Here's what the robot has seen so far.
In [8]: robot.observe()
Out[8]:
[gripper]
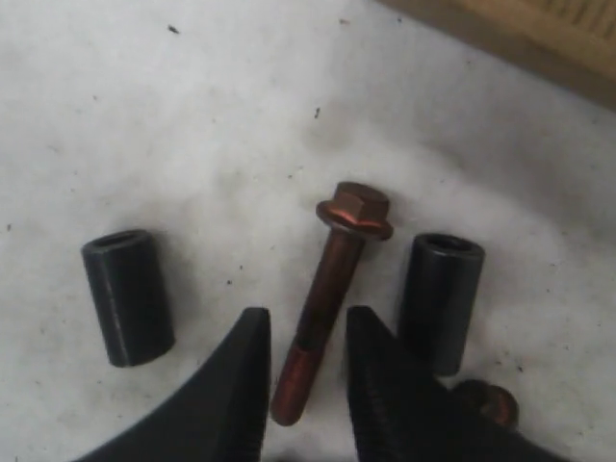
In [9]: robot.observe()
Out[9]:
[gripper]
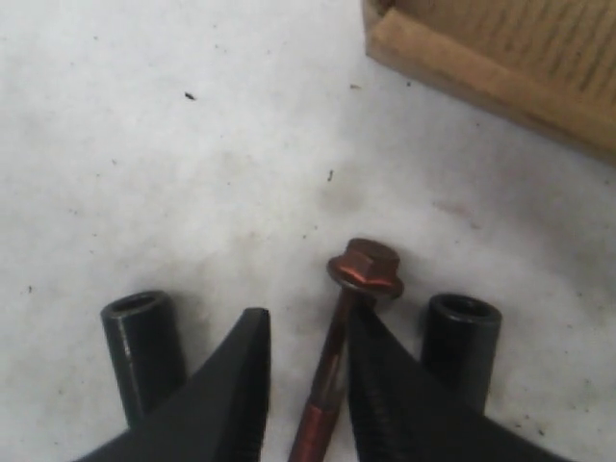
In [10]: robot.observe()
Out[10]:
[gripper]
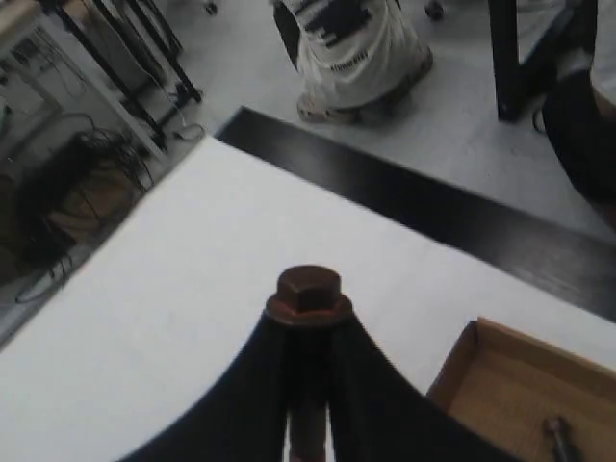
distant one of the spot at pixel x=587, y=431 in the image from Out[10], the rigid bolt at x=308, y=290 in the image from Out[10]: spot at pixel x=587, y=431 in the image from Out[10]
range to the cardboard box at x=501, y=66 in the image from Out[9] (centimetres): 8.1
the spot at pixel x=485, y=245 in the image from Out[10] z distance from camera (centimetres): 48.5
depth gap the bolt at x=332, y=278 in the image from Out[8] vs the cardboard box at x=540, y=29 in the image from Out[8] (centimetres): 4.2
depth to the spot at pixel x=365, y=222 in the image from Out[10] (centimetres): 55.4
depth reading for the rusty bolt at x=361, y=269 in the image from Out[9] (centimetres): 11.6
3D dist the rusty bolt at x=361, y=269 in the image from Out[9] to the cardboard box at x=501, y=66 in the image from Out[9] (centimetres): 5.6
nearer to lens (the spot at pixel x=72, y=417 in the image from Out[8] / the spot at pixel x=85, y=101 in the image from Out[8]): spot at pixel x=85, y=101 in the image from Out[8]
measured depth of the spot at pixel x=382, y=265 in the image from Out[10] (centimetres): 51.4
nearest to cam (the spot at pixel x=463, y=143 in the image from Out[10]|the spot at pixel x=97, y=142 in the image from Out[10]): spot at pixel x=463, y=143 in the image from Out[10]
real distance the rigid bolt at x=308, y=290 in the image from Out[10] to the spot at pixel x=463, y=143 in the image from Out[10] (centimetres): 152.5
